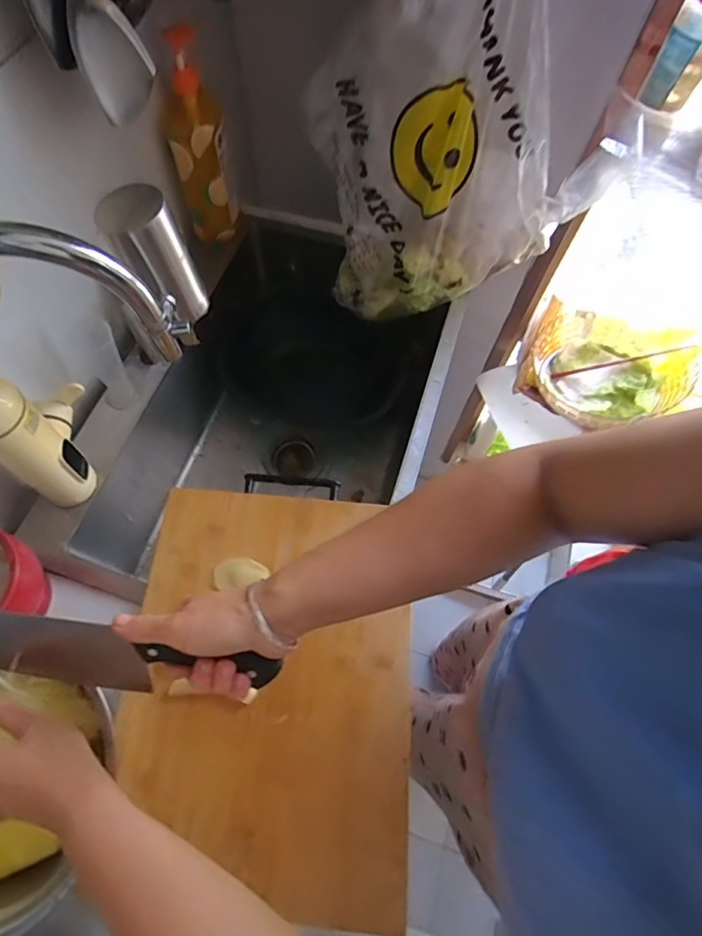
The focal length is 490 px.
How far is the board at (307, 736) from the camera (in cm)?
50.9
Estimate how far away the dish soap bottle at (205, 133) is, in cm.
71.9
